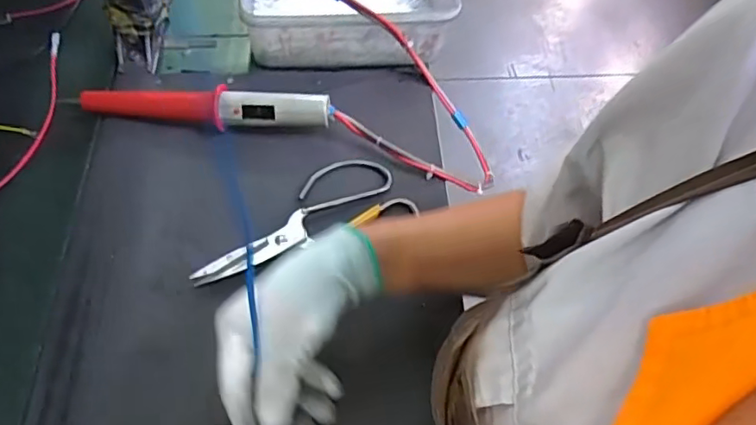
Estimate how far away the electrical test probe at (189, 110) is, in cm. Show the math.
Edges: (81, 107), (331, 107)
True size ≈ 24.6 cm
Size in the image = 331 − 81 = 250 px
Focal length ≈ 550 px
Distance from the camera = focal length × true size / size in the image = 550 × 24.6 / 250 = 54.1 cm
